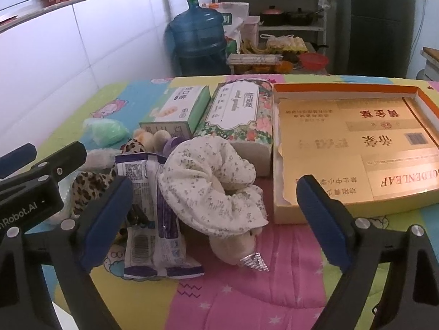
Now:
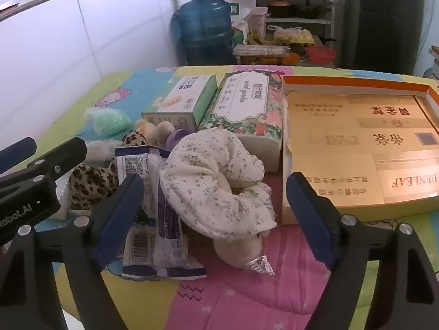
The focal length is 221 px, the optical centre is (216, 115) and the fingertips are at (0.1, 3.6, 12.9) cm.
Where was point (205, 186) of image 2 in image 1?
[200, 187]
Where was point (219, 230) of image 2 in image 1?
[213, 226]
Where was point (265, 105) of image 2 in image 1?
[256, 113]
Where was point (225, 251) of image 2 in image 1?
[220, 248]
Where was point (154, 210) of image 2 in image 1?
[153, 213]
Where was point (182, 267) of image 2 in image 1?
[181, 267]
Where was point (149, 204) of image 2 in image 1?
[148, 207]
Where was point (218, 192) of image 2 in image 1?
[212, 193]
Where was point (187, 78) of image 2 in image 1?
[182, 89]
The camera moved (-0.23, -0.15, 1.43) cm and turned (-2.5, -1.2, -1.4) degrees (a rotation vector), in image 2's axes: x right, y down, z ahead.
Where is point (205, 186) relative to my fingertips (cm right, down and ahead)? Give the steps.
Match in image 1: (200, 187)
Lens distortion: too large to triangulate
Depth: about 13.1 cm
Right of the camera: about -0.6 cm
Down from the camera: about 4.4 cm
Offset = (right, down, depth) - fingertips = (-0.6, 4.4, 13.1) - (0.1, 3.6, 12.9) = (-0.7, 0.8, 0.2) cm
Would the fingertips close on that exact spot? yes
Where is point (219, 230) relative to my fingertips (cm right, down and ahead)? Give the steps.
Match in image 1: (213, 226)
Lens distortion: significant, but it mostly cancels in the depth
With the camera's turn undone = (213, 226) rotated by (2.5, 1.2, 1.4) degrees = (215, 214)
Shift in y = 214 - 230 = -16 px
Pixels from centre = 214 - 115 = 99 px
Depth = (focal length * move down - pixels from centre * move ahead) / shift = (221 * (-0.15) - 99 * 1.43) / (-16) = (-33.15 - 141.57) / (-16) = -174.72 / (-16) = 10.9 cm
Right of the camera: about 0.2 cm
Down from the camera: about 6.2 cm
Offset = (right, down, depth) - fingertips = (0.2, 6.2, 10.9) - (0.1, 3.6, 12.9) = (0.1, 2.6, -2.0) cm
Would the fingertips close on that exact spot? no
